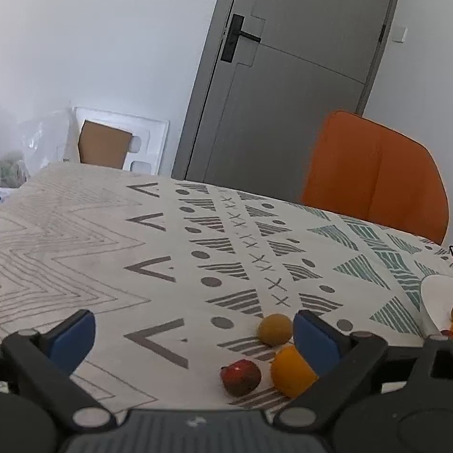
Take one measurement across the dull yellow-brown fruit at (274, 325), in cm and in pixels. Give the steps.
Physical span ≈ 2.6 cm
Edges: (274, 313), (274, 347)
Span in the image = 347 - 313 = 34 px
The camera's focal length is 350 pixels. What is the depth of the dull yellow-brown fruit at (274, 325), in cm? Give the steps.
Distance = focal length * physical span / span in the image = 350 * 2.6 / 34 = 26.8 cm
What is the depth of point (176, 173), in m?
1.73
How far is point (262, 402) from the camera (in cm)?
21.1
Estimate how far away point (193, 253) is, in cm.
34.3
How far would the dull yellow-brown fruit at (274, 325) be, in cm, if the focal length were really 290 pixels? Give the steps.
Distance = focal length * physical span / span in the image = 290 * 2.6 / 34 = 22.2 cm
